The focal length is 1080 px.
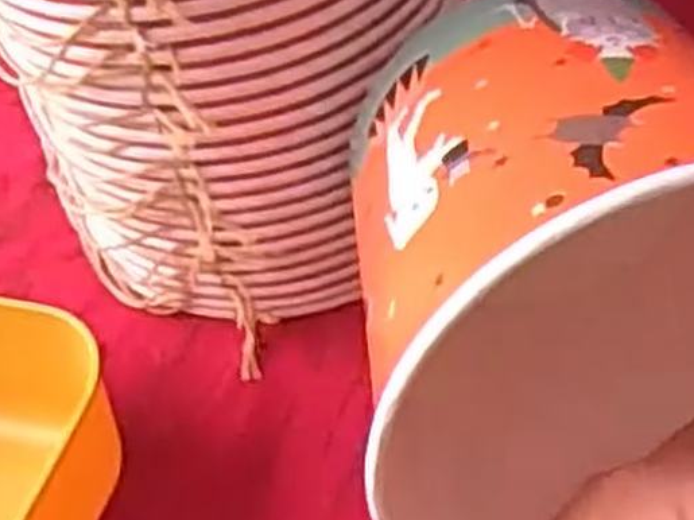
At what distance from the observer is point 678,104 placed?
25.8cm

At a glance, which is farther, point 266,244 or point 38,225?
point 38,225

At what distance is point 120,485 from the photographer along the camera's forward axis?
15.19 inches

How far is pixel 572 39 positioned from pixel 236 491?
194mm

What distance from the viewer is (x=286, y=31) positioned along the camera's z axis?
0.349 meters

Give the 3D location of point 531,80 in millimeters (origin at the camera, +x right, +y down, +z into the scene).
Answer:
(49, -48, 283)

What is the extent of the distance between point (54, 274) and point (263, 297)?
0.106 meters

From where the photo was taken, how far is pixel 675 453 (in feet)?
0.948

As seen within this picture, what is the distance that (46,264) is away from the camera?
1.560ft

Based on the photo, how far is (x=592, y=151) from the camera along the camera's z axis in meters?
0.245

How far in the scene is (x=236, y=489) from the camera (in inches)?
15.10

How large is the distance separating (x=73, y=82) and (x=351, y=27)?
9.0 centimetres

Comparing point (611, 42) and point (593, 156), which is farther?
point (611, 42)

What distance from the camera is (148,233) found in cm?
40.6

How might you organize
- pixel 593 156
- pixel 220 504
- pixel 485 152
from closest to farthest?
1. pixel 593 156
2. pixel 485 152
3. pixel 220 504

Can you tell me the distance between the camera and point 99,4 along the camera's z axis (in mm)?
329

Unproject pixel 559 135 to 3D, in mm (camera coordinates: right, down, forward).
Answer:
(51, -30, 255)

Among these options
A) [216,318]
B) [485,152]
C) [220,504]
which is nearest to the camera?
[485,152]

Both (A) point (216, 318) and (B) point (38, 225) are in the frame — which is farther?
(B) point (38, 225)

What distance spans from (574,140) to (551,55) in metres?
0.047

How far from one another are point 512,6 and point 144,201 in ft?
0.492

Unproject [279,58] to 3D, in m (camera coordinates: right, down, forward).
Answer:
(-0.021, -0.065, 0.352)

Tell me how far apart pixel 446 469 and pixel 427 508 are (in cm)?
1.3
